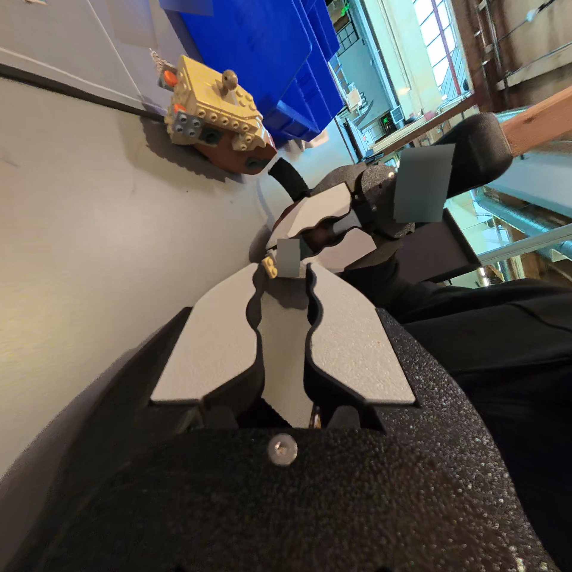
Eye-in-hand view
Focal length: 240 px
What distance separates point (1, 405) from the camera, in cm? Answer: ~7.3 cm.
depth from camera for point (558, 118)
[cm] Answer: ~119.2 cm.
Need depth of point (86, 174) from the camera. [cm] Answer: ~11.6 cm.
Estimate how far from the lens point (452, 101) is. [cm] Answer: ~454.7 cm.
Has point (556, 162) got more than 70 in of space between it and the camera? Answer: Yes.
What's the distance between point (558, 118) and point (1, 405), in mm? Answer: ~2020 mm.
